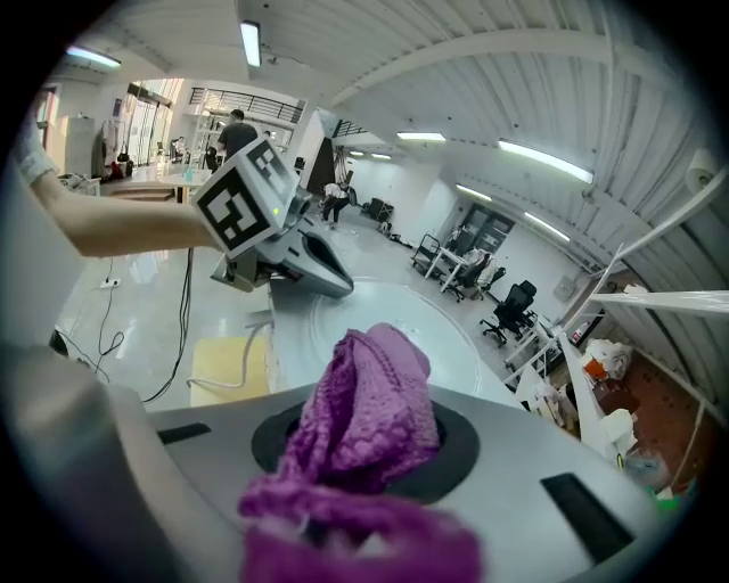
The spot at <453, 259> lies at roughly 10.3 ft from the camera.
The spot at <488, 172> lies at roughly 10.1 ft from the camera.
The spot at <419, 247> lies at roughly 12.6 ft from the camera.
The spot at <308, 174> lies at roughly 16.5 ft from the camera.
